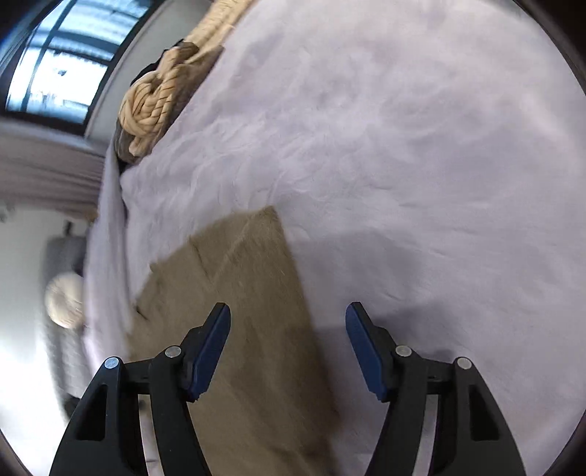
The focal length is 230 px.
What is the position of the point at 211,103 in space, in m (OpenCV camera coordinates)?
(-0.099, -0.191, 0.236)

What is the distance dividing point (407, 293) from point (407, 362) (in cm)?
3.7

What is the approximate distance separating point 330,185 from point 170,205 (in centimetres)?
22.8

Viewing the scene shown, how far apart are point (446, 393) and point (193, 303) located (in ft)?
0.705

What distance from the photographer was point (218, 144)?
8.16 inches

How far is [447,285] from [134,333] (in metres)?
0.480

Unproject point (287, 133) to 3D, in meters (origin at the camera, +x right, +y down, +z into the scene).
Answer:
(-0.001, -0.088, 0.153)

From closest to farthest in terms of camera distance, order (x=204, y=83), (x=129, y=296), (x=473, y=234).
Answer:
(x=473, y=234) < (x=204, y=83) < (x=129, y=296)

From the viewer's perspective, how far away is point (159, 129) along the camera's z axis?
0.345 metres

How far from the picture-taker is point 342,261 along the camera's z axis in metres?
0.115

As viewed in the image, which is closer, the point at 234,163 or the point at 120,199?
the point at 234,163

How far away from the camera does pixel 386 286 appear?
0.099m

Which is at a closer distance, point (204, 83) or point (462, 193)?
point (462, 193)

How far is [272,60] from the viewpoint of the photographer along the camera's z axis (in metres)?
0.175

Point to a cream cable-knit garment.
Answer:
[154,99]

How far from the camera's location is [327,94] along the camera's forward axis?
13.3 centimetres

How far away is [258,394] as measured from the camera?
141 millimetres

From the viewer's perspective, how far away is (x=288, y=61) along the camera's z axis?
0.161 meters
